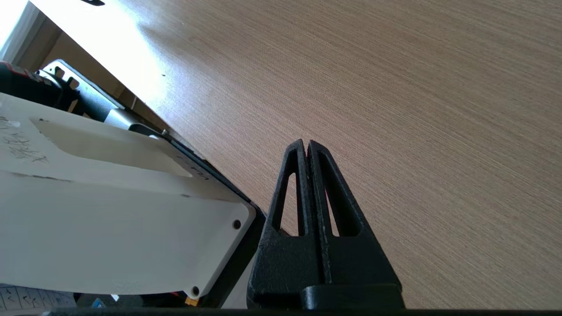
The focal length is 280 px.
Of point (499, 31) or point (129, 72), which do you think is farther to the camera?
point (129, 72)

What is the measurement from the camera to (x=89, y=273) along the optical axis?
20.5 centimetres

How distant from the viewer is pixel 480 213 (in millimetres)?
170

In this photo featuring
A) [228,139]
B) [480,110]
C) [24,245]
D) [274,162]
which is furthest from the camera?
[228,139]

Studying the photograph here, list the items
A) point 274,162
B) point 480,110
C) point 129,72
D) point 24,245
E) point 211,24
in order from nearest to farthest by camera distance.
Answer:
point 24,245 < point 480,110 < point 274,162 < point 211,24 < point 129,72

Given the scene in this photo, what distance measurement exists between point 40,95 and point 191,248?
1.238 feet

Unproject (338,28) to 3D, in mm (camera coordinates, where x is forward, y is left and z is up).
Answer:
(224, -45, 105)

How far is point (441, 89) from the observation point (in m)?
0.190

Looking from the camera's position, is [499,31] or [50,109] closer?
[499,31]

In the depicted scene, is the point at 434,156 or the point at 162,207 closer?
the point at 434,156

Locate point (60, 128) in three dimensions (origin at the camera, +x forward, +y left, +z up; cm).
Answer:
(23.5, 18.5, 2.7)

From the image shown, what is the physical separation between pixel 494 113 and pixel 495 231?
7.3 centimetres

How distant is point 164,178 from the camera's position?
25.9 centimetres

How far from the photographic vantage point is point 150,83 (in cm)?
29.4

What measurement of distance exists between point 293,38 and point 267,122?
7.5 centimetres

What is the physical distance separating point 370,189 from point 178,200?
0.159 m

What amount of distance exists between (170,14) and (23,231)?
244mm

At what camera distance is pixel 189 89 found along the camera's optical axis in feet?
0.894

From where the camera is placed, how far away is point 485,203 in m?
0.170

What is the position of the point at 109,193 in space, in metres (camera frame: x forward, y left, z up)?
(0.186, 0.113, -0.021)

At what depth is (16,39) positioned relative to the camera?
94.8 cm

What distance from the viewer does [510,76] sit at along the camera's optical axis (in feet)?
0.580

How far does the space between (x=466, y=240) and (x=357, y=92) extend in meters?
0.121
